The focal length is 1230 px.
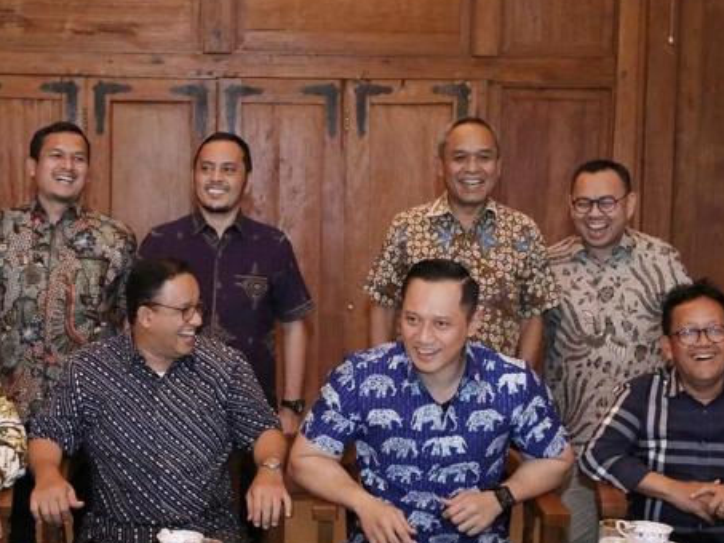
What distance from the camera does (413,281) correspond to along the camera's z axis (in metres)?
3.02

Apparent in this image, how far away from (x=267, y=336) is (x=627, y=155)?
8.00 ft

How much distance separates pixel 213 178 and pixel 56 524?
1.45m

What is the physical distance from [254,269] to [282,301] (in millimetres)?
158

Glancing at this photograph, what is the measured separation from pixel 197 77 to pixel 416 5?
3.56 feet

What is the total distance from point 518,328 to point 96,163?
8.26ft

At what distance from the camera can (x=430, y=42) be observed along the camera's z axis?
19.4 feet

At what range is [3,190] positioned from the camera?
18.8 ft

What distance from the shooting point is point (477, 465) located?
3.13m

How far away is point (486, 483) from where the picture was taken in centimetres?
315

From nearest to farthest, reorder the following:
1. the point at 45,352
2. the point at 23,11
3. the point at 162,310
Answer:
the point at 162,310
the point at 45,352
the point at 23,11

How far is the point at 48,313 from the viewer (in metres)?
4.03

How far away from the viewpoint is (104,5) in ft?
18.8

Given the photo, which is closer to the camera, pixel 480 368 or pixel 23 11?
pixel 480 368

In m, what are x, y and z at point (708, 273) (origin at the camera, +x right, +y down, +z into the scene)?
(1.68, 0.02, 6.21)

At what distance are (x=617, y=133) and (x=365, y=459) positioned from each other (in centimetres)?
328

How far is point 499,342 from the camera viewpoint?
414cm

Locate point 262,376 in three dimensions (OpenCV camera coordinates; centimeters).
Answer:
(-35, 37, 436)

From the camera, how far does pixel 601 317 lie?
13.5ft

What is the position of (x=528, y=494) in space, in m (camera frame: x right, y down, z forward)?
(0.41, 0.55, 3.08)

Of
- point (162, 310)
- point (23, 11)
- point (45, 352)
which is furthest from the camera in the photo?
point (23, 11)

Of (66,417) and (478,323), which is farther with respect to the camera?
(478,323)

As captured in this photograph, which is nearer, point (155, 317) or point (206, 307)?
point (155, 317)
